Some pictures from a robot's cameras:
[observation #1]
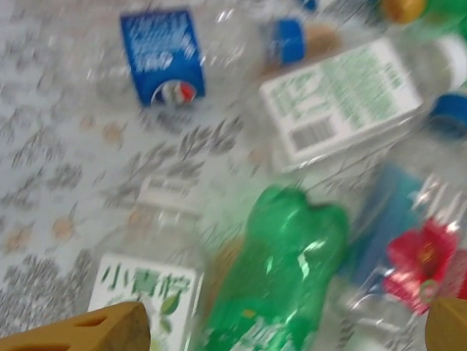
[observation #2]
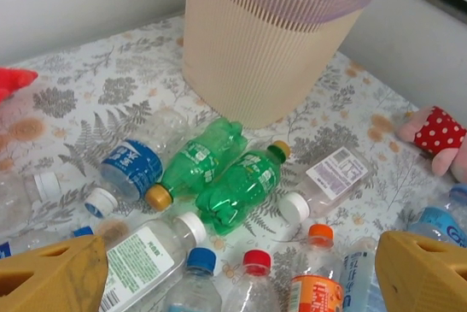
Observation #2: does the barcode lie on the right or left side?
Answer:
left
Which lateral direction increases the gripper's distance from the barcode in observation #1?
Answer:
left
